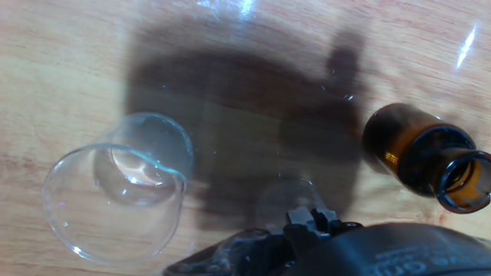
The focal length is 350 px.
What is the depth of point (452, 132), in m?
0.232
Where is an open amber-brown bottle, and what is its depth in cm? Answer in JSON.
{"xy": [424, 156], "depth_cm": 22.7}
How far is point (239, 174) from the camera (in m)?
0.313
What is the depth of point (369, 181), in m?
0.323
